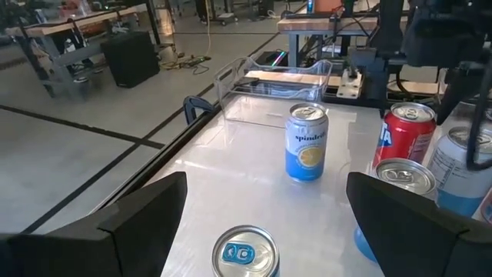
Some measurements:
**Question:** Tell me how much farther the gripper must advance to line up with the red can at x=409, y=123. Report lengths in m.
**Answer:** 0.227

**Question:** Is the gap between the fingertips and the silver-blue can at x=306, y=125 smaller than 0.1 m?
**Answer:** no

**Question:** Where does the silver can at x=244, y=253 lie vertically with respect to the gripper's line of approach, according to the wrist camera? Report lengths in m.
**Answer:** down: 0.094

**Question:** how far left or right do the fingers have to go to be in line with the red can at x=409, y=123
Report lengths in m.
**Answer:** right: 0.208

**Question:** How far should the hand move laterally to line up with the silver can at x=244, y=253? Report lengths in m.
**Answer:** left: 0.013

**Question:** Can you tell how far the silver can at x=244, y=253 is from the camera? Report lengths in m.
**Answer:** 0.194

